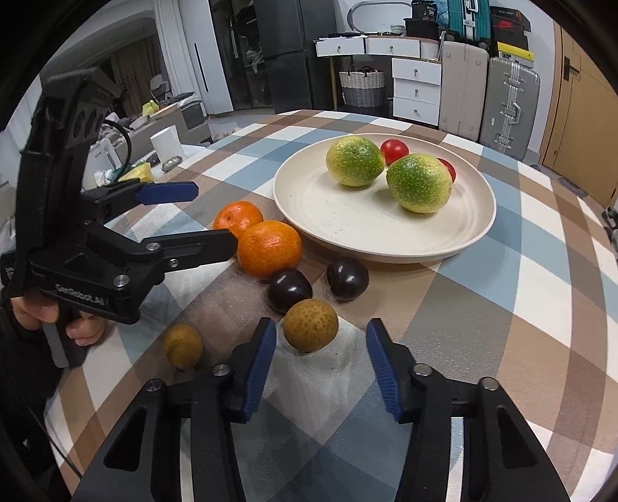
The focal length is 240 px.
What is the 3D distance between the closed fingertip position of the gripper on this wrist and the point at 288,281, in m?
0.034

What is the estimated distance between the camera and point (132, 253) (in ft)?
0.282

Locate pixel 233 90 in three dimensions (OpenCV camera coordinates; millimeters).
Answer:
(-1108, -2241, 2241)

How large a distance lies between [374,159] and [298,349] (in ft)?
0.546

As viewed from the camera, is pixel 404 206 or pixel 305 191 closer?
pixel 404 206

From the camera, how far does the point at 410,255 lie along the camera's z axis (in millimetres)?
134

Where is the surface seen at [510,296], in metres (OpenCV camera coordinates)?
(0.141, 0.022, 0.133)

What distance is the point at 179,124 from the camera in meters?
0.995

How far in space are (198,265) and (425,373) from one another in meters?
0.116

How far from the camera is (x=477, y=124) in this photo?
1.159 meters

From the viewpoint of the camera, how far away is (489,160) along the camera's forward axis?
26.1 cm

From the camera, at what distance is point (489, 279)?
0.145 meters

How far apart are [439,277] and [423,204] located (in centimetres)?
5.9

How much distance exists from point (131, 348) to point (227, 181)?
0.733 feet

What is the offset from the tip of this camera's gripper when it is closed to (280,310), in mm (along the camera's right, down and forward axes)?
(-25, -10, 9)

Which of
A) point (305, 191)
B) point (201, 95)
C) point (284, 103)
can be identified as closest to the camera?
point (305, 191)

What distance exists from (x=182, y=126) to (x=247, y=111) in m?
1.841

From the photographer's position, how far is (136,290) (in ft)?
0.262

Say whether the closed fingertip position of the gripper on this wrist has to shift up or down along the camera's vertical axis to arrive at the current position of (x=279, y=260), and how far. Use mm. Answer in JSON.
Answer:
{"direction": "up", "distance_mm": 40}

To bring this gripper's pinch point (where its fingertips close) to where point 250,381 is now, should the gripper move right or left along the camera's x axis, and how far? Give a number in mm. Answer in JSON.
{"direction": "left", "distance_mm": 25}

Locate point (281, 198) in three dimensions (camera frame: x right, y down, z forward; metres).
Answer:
(-0.032, -0.057, 0.190)

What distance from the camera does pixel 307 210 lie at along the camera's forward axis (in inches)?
7.96

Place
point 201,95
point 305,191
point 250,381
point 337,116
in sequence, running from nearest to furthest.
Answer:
point 250,381 → point 305,191 → point 337,116 → point 201,95

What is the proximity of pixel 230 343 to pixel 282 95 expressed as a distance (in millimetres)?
2464

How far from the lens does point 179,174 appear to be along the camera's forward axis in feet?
1.051

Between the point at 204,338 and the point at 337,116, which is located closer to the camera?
the point at 204,338

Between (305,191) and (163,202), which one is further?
(305,191)
